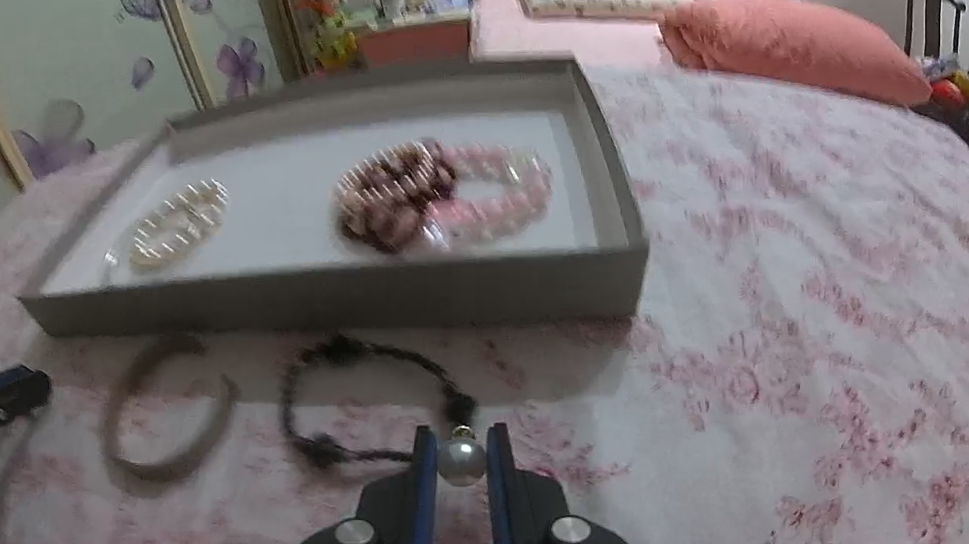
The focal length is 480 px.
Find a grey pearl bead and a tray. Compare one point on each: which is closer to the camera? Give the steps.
Grey pearl bead: pixel (461, 461), depth ≈ 11.9 cm
Tray: pixel (275, 215), depth ≈ 24.8 cm
Compare the depths: 11.9 < 24.8
Closer to the camera: grey pearl bead
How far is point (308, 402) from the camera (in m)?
0.164
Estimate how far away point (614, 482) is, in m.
0.131
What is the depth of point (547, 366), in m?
0.162
